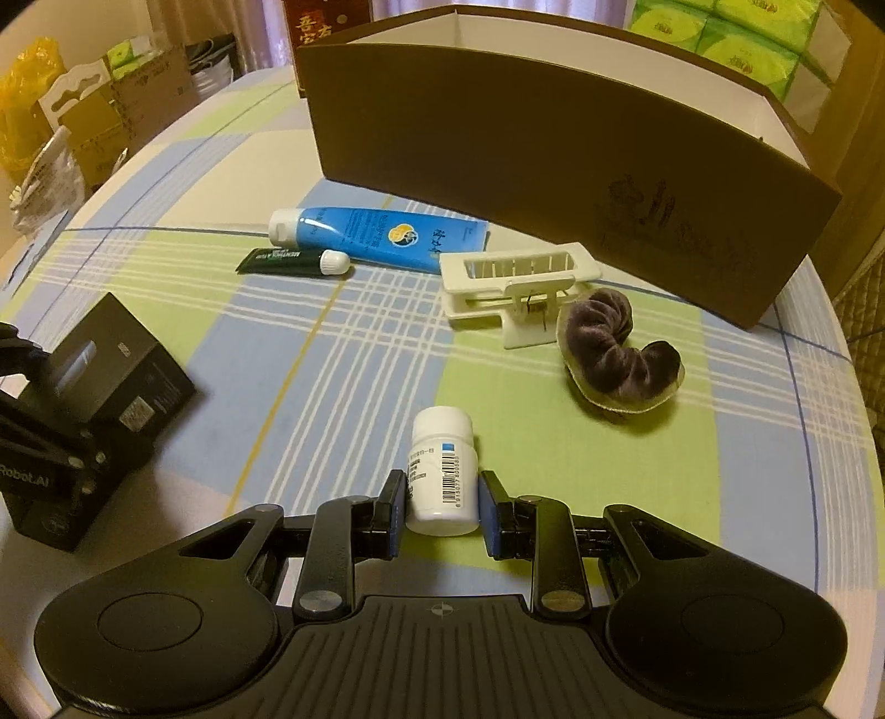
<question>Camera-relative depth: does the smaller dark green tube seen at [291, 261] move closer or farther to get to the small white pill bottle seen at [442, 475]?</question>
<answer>Closer.</answer>
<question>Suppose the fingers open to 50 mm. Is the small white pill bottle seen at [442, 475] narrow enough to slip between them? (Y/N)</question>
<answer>Y.</answer>
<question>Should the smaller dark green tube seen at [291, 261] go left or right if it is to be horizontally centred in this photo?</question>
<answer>Right.</answer>
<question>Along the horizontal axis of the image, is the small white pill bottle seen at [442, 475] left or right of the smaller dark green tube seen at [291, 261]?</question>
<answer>Right.</answer>
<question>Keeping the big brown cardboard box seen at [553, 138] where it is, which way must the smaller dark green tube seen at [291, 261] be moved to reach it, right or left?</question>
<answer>Right.</answer>
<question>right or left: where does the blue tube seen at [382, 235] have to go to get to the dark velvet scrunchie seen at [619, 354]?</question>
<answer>Right.</answer>
